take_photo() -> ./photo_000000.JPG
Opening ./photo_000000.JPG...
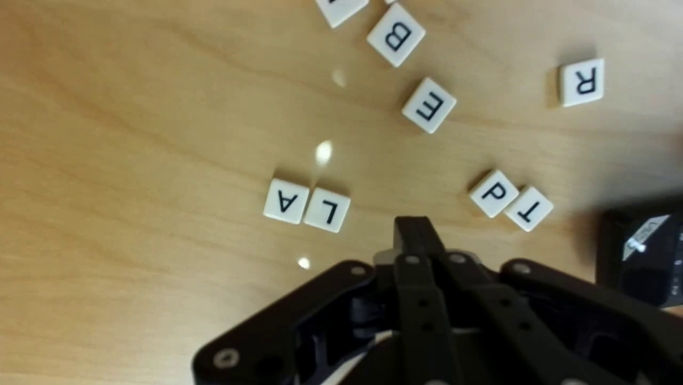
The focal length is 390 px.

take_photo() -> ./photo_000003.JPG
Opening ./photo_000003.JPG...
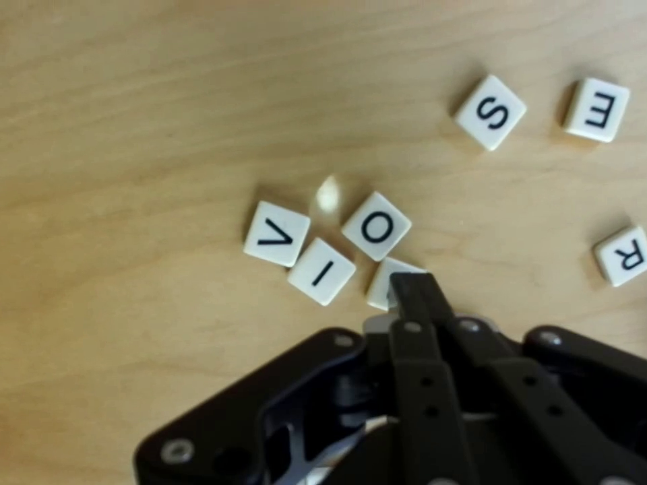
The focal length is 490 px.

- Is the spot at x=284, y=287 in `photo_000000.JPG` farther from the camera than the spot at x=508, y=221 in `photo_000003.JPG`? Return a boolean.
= True
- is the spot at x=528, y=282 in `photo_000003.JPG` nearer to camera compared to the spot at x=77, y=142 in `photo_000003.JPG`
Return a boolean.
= False
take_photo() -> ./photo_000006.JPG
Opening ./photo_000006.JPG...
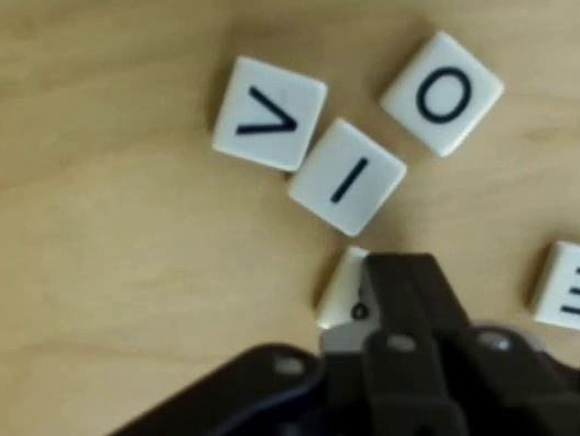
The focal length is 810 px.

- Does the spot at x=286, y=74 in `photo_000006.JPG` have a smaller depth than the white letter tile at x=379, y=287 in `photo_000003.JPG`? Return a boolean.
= True
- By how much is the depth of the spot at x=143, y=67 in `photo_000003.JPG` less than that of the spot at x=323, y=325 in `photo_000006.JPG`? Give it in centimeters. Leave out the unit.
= 2.6
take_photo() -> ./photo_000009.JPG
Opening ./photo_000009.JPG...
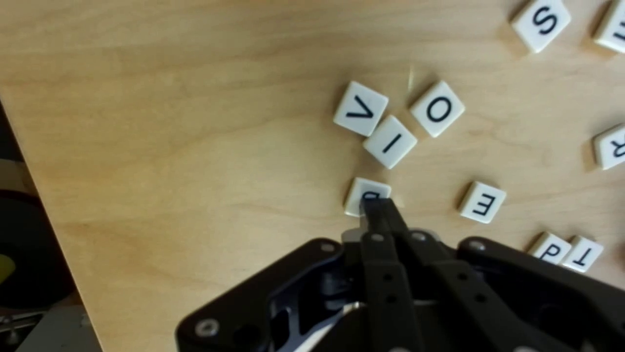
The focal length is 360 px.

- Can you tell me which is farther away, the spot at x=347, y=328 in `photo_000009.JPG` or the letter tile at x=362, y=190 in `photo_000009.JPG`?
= letter tile at x=362, y=190 in `photo_000009.JPG`
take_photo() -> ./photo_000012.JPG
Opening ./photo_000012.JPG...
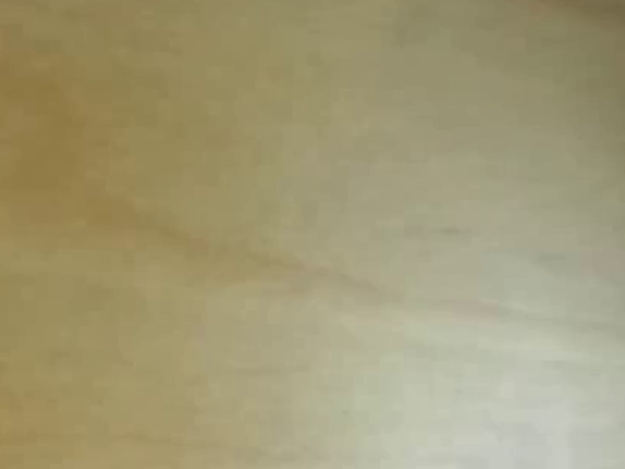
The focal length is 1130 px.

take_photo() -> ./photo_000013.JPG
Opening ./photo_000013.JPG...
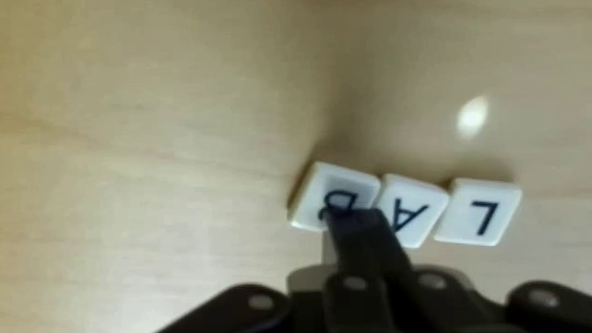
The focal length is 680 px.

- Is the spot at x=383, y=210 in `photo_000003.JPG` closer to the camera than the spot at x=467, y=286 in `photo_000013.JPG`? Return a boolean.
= False
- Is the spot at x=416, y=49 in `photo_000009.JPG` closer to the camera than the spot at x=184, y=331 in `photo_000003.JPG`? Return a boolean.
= True
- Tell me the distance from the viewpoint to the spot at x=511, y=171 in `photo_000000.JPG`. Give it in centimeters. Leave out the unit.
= 19.7
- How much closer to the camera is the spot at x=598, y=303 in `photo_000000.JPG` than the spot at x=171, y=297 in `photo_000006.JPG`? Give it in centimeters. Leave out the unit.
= 6.6
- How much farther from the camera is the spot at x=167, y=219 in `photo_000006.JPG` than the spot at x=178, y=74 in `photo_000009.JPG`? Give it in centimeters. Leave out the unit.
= 2.3
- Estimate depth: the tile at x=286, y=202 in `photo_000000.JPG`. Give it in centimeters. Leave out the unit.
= 18.9
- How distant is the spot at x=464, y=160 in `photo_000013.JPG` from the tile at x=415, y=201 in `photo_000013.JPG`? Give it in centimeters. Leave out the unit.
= 1.6
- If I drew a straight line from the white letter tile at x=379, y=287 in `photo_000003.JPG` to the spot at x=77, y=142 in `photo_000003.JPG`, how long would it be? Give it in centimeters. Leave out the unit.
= 11.0
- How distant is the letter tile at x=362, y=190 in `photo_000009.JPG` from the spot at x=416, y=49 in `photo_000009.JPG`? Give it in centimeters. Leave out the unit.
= 6.6
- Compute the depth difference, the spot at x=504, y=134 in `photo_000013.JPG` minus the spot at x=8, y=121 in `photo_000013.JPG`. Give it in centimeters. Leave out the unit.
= 2.3
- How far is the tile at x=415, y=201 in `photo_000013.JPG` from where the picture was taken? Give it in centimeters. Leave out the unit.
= 17.5
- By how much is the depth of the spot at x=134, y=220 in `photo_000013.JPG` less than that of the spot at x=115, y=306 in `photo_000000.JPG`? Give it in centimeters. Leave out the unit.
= 3.7
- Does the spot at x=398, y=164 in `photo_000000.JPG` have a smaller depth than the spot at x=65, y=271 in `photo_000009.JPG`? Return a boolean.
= True
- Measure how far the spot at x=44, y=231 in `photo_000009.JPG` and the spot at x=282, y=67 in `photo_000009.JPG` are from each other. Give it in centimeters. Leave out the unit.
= 103.2
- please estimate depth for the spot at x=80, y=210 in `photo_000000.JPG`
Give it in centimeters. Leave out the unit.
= 18.8
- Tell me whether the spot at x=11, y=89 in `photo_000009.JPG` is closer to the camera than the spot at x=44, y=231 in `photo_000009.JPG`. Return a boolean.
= True
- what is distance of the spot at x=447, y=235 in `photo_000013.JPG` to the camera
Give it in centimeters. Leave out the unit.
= 18.4
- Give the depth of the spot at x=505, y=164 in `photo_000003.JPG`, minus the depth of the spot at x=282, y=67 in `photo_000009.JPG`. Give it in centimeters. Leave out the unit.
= 3.2
